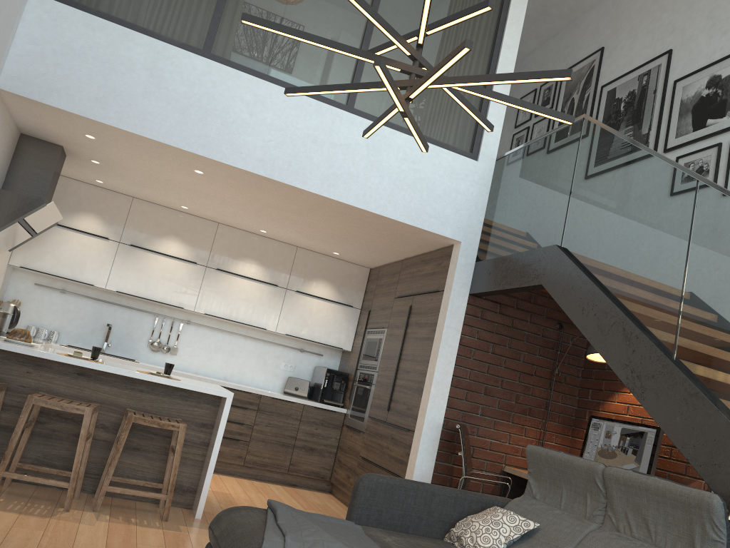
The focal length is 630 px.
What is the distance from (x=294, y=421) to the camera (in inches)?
249

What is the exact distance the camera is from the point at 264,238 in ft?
21.9

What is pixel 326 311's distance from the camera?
6835 millimetres

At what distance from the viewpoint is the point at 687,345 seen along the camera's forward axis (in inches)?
118

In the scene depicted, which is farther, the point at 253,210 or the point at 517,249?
the point at 253,210

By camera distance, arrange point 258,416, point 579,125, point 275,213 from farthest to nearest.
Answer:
point 258,416, point 275,213, point 579,125

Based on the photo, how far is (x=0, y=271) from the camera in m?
5.63

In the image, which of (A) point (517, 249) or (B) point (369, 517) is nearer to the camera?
(B) point (369, 517)

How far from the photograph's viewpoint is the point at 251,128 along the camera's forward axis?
4.60m

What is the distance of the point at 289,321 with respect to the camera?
6.68 metres

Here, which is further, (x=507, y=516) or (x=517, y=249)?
(x=517, y=249)

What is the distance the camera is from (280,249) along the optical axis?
672 centimetres

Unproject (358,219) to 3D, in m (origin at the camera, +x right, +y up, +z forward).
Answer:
(-0.05, 0.45, 5.16)

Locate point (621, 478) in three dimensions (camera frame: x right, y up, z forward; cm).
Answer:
(118, -94, 290)

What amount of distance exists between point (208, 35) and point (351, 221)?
70.3 inches

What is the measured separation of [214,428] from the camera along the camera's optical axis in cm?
450

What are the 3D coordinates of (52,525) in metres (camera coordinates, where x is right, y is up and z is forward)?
(-1.68, -1.35, 3.39)

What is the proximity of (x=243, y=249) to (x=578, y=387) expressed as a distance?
3.53m

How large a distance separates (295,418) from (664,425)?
4053 millimetres

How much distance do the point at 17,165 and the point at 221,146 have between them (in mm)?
1727

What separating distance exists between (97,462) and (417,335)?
2.64 meters

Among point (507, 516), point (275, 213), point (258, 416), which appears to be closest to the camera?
point (507, 516)

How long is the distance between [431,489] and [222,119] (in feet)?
9.46
